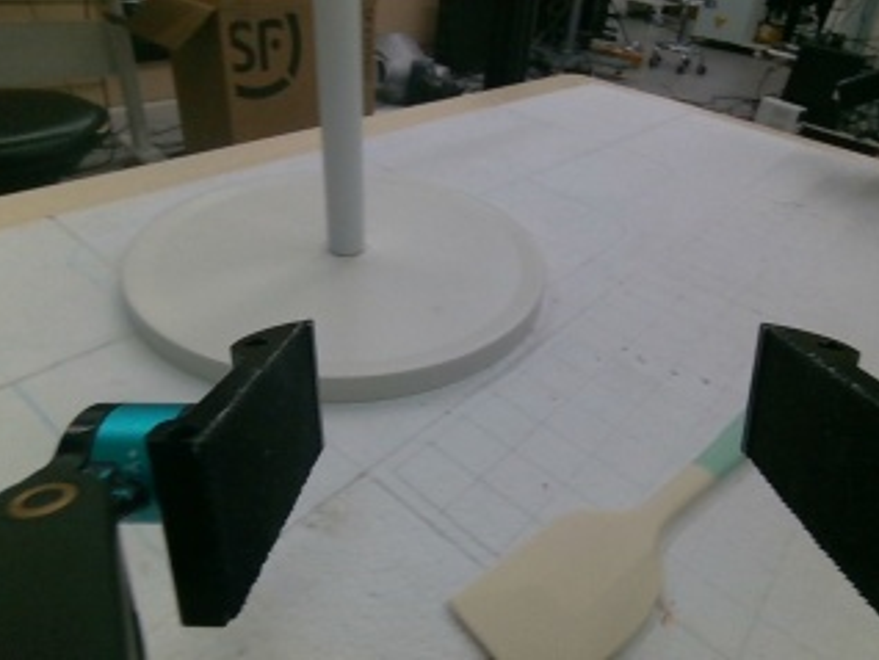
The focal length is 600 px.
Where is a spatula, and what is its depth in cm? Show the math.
Pixel: (581, 592)
Edges: (595, 511), (658, 605)
Span in the image = √((658 − 595)² + (605 − 511)²) = 113 px
True span ≈ 3.5 cm
Distance = focal length × true span / span in the image = 600 × 3.5 / 113 = 18.6 cm
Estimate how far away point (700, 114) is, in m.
0.67
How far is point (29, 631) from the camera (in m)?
0.04
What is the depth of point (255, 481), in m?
0.08
